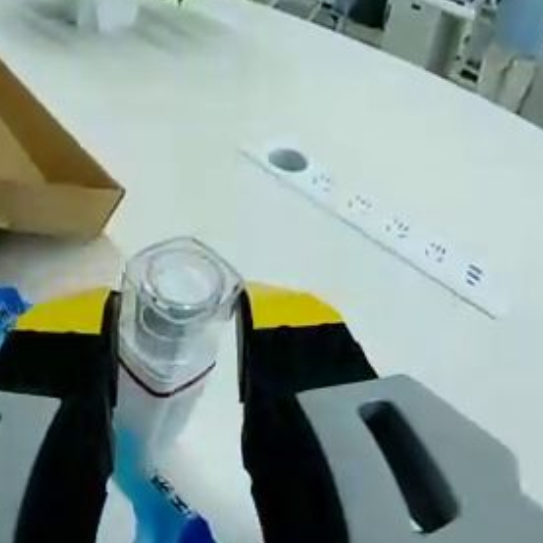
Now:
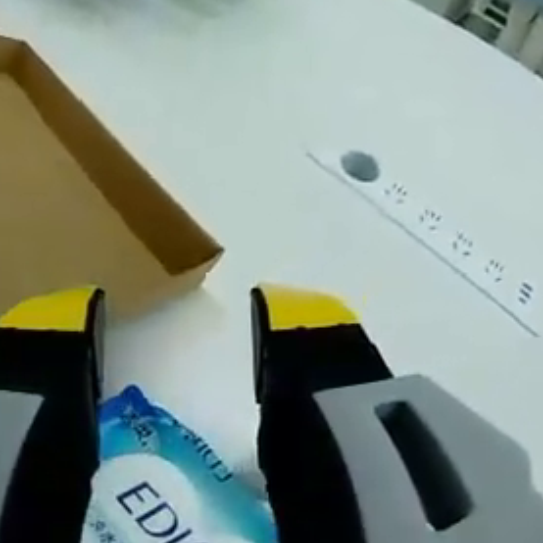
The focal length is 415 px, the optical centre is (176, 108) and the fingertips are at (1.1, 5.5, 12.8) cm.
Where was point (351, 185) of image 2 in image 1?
[277, 174]
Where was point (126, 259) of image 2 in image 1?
[43, 199]
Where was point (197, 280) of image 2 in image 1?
[105, 220]
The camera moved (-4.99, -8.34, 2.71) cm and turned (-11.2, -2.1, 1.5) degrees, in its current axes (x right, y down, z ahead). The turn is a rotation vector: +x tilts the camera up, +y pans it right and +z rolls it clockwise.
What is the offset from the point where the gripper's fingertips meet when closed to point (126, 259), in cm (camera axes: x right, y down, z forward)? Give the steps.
Same point in image 1: (43, 199)
Lens distortion: small
With the camera's turn undone = (43, 199) rotated by (11.2, 2.1, -1.5) degrees = (64, 119)
Disparity in y = 119 - 259 = -140 px
Pixels from centre = 119 - 108 = 11 px
Depth = (focal length · move down - pixels from centre · move ahead) / disparity = (415 · (-8.34) - 11 · 2.71) / (-140) = (-3461.1 - 29.81) / (-140) = -3490.91 / (-140) = 24.9 cm
Right of the camera ≈ -3.2 cm
Down from the camera ≈ 9.6 cm
From the fingertips = (right, down, depth) - fingertips = (-3.2, 9.6, 24.9) - (1.1, 5.5, 12.8) = (-4.3, 4.1, 12.1) cm
Between the fingers? no
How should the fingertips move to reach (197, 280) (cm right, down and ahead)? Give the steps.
Same point in image 1: (105, 220)
Lens distortion: small
With the camera's turn undone = (105, 220) rotated by (11.2, 2.1, -1.5) degrees = (124, 137)
Disparity in y = 137 - 280 = -143 px
Pixels from centre = 137 - 108 = 29 px
Depth = (focal length · move down - pixels from centre · move ahead) / disparity = (415 · (-8.34) - 29 · 2.71) / (-143) = (-3461.1 - 78.59) / (-143) = -3539.69 / (-143) = 24.8 cm
Right of the camera ≈ 1.3 cm
Down from the camera ≈ 11.0 cm
From the fingertips = (right, down, depth) - fingertips = (1.3, 11.0, 24.8) - (1.1, 5.5, 12.8) = (0.2, 5.5, 12.0) cm
Between the fingers? no
